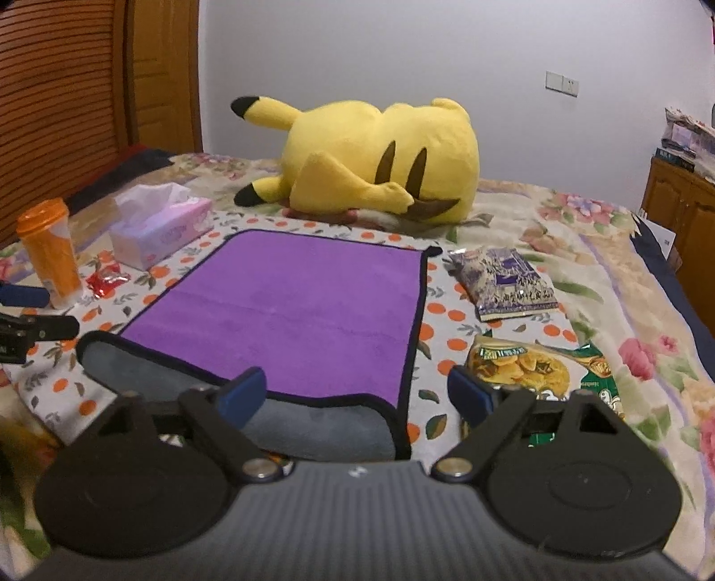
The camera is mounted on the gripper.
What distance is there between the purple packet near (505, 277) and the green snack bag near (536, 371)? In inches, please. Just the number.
6.3
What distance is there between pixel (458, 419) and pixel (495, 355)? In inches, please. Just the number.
2.3
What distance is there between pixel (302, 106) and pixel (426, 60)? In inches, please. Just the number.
26.5
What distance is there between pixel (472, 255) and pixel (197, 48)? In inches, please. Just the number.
79.7
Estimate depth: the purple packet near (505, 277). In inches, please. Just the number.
14.3
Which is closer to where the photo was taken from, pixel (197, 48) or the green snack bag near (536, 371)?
green snack bag near (536, 371)
